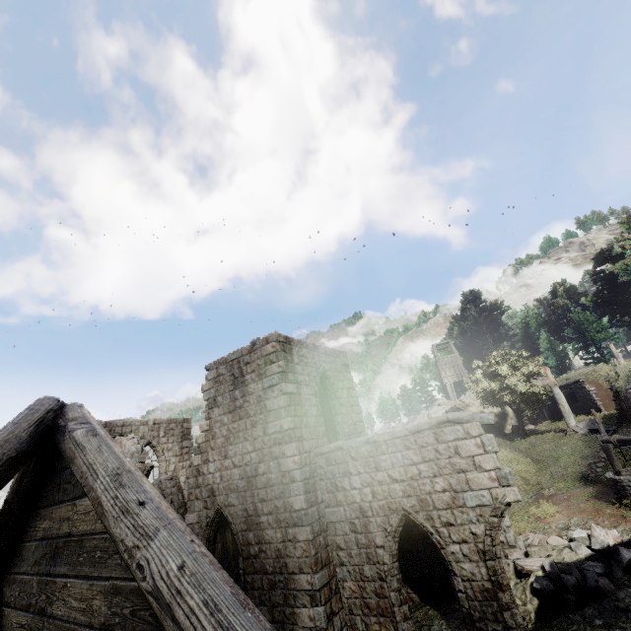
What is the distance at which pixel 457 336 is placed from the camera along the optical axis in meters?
53.0

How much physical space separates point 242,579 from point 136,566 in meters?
11.2

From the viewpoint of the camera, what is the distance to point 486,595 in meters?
8.02

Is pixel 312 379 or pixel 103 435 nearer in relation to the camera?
pixel 103 435

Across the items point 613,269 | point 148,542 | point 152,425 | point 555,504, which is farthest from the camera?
point 613,269

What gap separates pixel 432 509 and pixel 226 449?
774cm

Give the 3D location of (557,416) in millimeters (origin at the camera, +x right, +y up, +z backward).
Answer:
(22165, -9254, -28891)

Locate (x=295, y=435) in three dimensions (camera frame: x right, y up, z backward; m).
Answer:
(-0.71, -4.22, -11.12)

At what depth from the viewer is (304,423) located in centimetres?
1180

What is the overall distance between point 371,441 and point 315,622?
5.23m

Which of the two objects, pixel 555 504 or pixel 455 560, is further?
pixel 555 504

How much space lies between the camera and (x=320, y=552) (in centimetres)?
995

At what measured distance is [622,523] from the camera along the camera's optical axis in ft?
33.7

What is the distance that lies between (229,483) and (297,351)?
18.6 feet

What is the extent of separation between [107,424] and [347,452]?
15088 mm

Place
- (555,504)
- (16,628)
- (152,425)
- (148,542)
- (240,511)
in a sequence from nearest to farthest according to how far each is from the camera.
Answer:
1. (148,542)
2. (16,628)
3. (240,511)
4. (555,504)
5. (152,425)

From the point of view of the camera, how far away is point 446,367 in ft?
154

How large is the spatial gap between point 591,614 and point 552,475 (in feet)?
31.8

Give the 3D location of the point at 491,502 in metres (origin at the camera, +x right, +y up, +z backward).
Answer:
(4.67, -4.95, -8.37)

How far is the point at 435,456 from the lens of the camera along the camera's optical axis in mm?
9391

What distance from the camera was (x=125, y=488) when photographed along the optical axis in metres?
2.79

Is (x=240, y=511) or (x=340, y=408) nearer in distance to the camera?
(x=240, y=511)

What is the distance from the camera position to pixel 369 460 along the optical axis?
1044 centimetres
